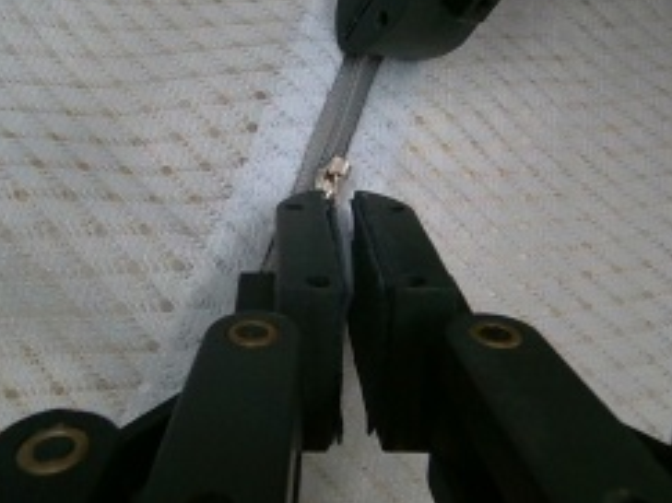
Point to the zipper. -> (338, 134)
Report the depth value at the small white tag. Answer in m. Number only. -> no small white tag in this image
